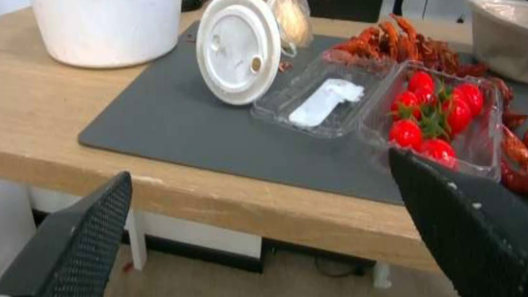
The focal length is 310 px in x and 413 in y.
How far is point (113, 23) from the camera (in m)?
0.382
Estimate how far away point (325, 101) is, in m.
0.354
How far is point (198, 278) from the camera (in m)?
1.162
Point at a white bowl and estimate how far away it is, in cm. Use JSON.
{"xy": [108, 7], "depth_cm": 36.9}
